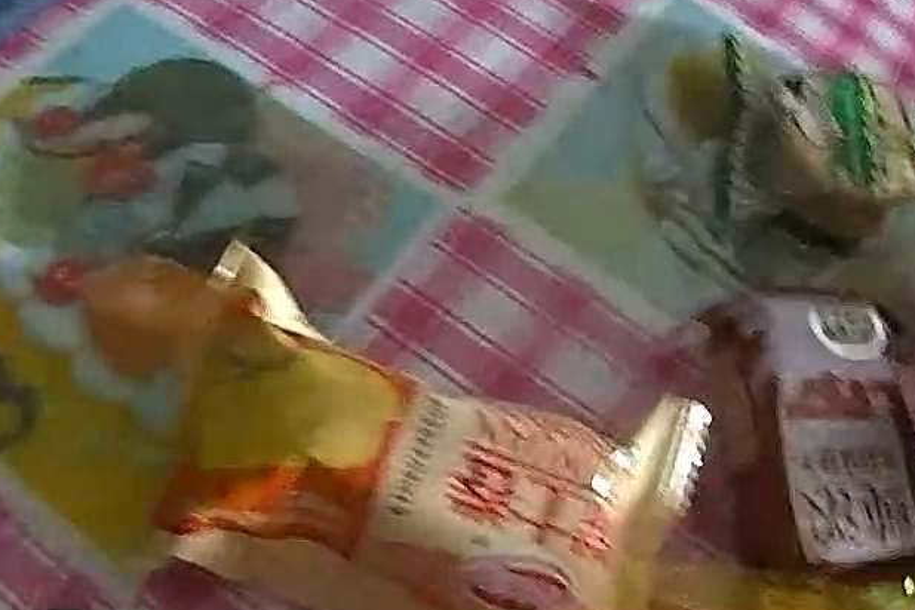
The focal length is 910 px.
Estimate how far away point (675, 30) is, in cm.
27.4
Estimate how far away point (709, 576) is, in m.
0.183
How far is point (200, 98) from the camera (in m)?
0.224
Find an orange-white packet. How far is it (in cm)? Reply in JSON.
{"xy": [494, 540], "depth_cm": 15.1}
